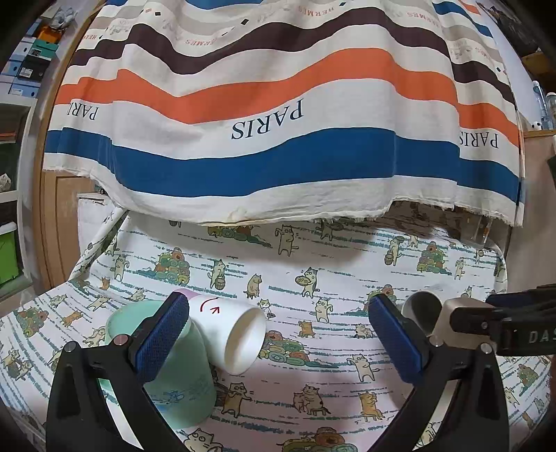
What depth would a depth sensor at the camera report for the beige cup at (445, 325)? around 0.132m
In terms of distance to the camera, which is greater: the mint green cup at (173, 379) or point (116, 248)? point (116, 248)
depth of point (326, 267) around 0.353m
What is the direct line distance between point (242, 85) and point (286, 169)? around 0.184m
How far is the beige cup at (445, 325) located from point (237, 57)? around 0.456m
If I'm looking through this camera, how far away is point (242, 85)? around 0.287m
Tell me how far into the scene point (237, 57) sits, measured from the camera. around 0.266m
